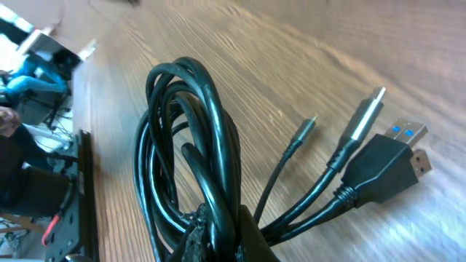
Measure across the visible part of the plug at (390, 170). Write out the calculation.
Physical span ≈ 3.3 cm
Opposite edges: (365, 145), (407, 187)
Span in pixels = sqrt((407 - 365)^2 + (187 - 145)^2) = 59 px
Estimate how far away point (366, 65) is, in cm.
21.0
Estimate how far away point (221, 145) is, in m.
0.08
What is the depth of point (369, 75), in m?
0.20
